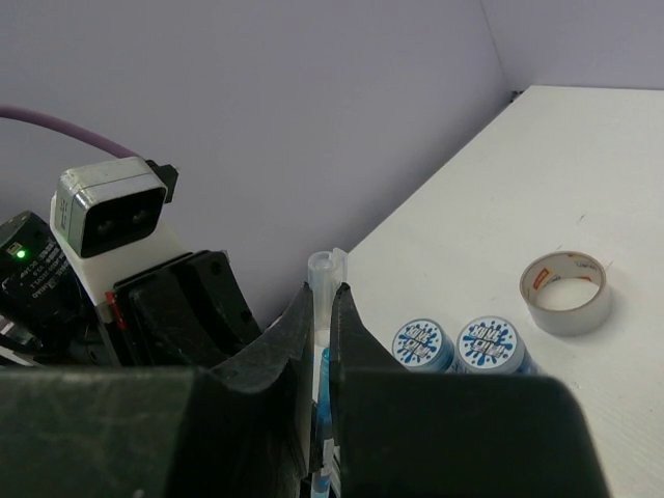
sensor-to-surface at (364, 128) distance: 73.6 centimeters
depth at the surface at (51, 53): 50.4 centimeters
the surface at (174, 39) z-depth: 55.7 centimeters
